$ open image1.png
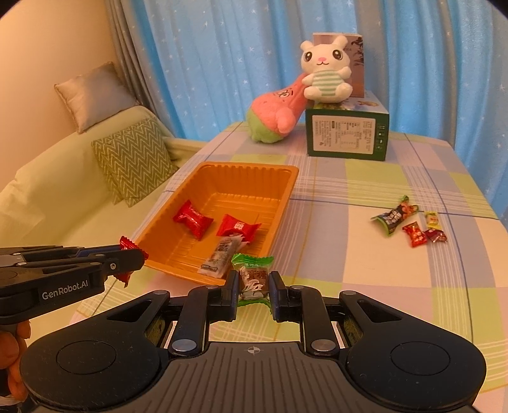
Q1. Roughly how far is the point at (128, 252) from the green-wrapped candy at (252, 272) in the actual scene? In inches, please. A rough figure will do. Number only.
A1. 4

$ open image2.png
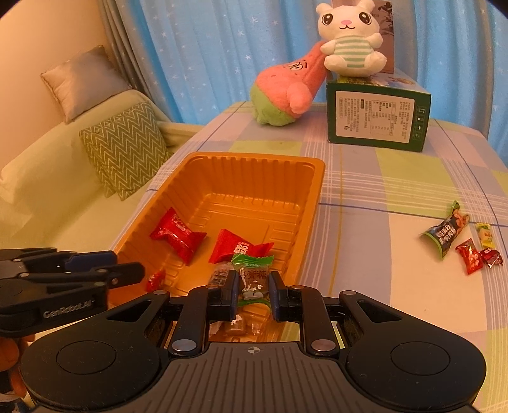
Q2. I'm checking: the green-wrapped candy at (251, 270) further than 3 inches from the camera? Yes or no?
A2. Yes

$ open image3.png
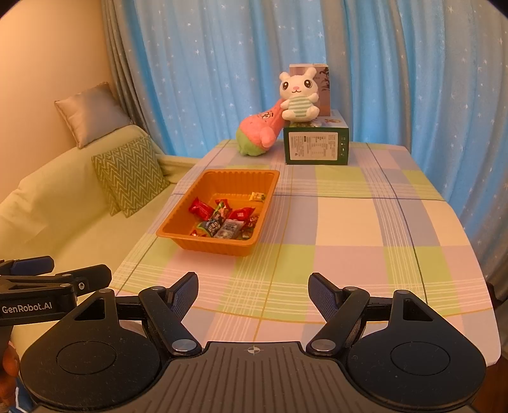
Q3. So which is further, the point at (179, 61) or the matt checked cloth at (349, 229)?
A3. point at (179, 61)

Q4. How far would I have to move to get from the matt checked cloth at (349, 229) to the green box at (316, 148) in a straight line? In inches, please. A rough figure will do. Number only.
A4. 13

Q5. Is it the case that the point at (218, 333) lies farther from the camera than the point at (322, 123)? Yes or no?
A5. No

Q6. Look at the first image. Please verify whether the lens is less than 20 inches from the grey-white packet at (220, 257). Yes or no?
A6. Yes

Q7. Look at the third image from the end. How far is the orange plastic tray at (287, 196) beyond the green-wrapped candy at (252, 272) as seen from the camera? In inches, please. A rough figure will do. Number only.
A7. 9

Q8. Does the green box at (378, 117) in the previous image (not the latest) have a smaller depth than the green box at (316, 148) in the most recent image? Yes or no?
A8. Yes

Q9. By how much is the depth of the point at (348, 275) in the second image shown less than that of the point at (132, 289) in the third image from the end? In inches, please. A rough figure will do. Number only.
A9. 4

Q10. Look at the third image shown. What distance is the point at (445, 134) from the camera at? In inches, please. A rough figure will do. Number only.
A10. 28

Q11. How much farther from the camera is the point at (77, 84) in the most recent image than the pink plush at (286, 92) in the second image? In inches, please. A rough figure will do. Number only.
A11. 26

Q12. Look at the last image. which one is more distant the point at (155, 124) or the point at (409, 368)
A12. point at (155, 124)

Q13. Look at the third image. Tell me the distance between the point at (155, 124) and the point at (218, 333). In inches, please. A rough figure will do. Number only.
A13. 60

